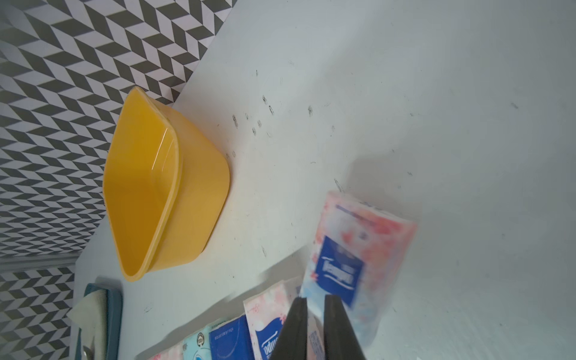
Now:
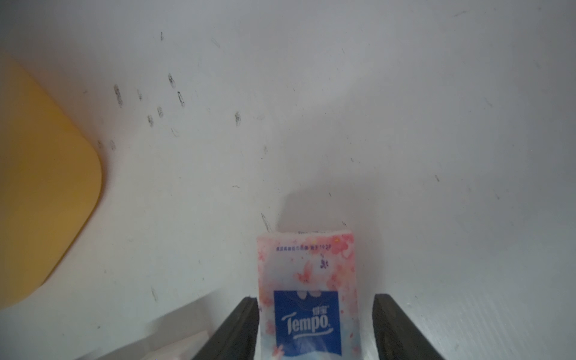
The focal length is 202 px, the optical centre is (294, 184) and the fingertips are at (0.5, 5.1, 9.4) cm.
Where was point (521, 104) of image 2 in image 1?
out of view
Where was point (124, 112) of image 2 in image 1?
[239, 131]
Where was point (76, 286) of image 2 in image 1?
[219, 250]
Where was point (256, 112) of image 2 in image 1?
[324, 101]
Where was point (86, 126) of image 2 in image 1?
[219, 146]
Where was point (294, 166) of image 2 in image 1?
[359, 134]
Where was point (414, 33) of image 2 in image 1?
out of view
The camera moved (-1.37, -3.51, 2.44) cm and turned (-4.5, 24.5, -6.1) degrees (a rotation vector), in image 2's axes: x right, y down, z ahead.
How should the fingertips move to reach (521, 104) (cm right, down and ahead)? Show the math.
Match in image 1: out of view, so can't triangulate
Depth ≈ 11.5 cm
Right of the camera ≈ 13.0 cm
Down from the camera ≈ -4.3 cm
From the fingertips = (right, down, depth) - fingertips = (13.0, -4.3, 11.5) - (0.5, 5.1, 9.4) = (12.5, -9.4, 2.1) cm
Between the fingers? no
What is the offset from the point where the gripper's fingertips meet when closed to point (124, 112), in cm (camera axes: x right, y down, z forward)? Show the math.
Match in image 1: (239, 131)
Lens distortion: small
Corrected for the turn = (239, 131) rotated by (4.5, -24.5, 6.1) degrees = (132, 85)
Shift in y = 85 - 112 = -27 px
Pixels from centre = 85 - 184 = -99 px
Depth = (focal length · move down - pixels from centre · move ahead) / shift = (202 · (-3.51) - (-99) · 2.44) / (-27) = (-709.02 - (-241.56)) / (-27) = -467.46 / (-27) = 17.3 cm
Right of the camera ≈ -14.7 cm
Down from the camera ≈ -5.8 cm
From the fingertips = (right, down, depth) - fingertips = (-14.7, -5.8, 17.3) - (0.5, 5.1, 9.4) = (-15.2, -10.9, 7.9) cm
Between the fingers? no
